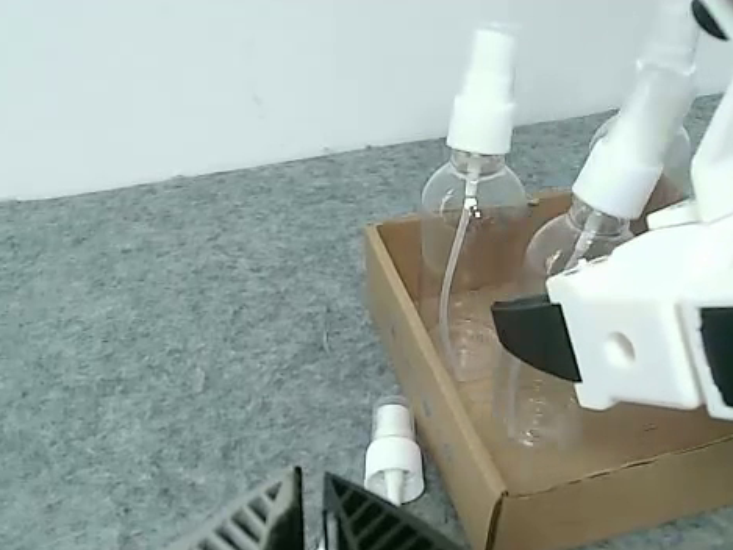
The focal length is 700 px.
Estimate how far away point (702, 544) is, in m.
0.293
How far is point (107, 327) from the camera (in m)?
0.411
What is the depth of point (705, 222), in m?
0.195
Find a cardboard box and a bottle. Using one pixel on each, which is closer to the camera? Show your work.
Cardboard box: pixel (649, 467), depth ≈ 25.9 cm
Bottle: pixel (474, 202), depth ≈ 30.8 cm
Comparison: 25.9 < 30.8
Answer: cardboard box
